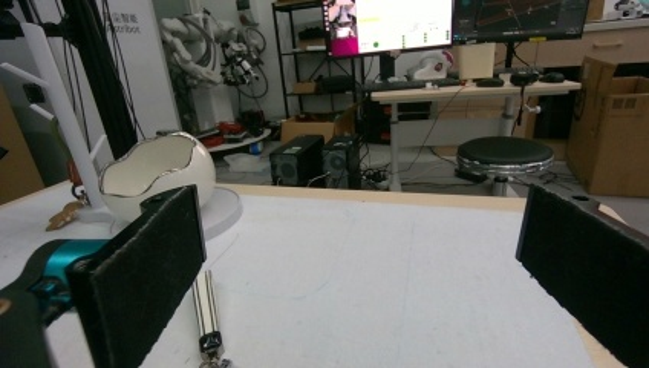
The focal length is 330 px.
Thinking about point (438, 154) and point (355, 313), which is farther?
point (438, 154)

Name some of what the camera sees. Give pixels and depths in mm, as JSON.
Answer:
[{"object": "silver clip", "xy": [205, 310], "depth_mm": 276}]

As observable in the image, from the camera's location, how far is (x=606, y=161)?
1.684 meters

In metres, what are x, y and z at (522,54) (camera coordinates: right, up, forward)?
(1.231, 0.801, 2.055)

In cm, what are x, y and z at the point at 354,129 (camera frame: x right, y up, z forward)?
(26.1, 47.4, 294.3)

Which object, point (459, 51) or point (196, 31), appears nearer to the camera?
point (459, 51)

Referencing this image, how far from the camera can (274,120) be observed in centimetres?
342.0

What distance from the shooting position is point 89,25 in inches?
45.64

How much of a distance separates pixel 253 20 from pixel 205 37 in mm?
619

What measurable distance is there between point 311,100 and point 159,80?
1.431 meters

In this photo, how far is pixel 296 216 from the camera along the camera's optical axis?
1.431ft

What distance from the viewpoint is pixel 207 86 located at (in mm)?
2784

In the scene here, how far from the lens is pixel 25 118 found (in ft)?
6.046

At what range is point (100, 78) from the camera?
48.69 inches

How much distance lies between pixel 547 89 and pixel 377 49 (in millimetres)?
762

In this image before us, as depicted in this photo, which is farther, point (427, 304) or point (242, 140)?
point (242, 140)

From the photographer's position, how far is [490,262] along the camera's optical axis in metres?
0.315

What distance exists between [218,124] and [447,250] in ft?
9.843
